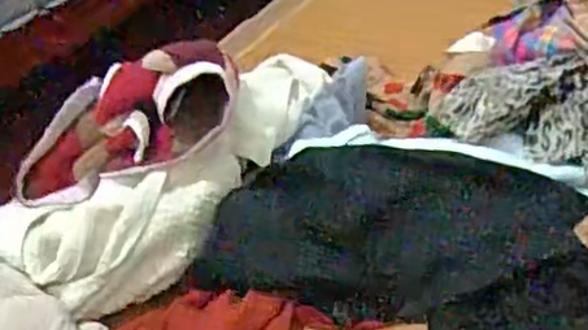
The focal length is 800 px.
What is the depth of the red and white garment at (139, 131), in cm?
75.0
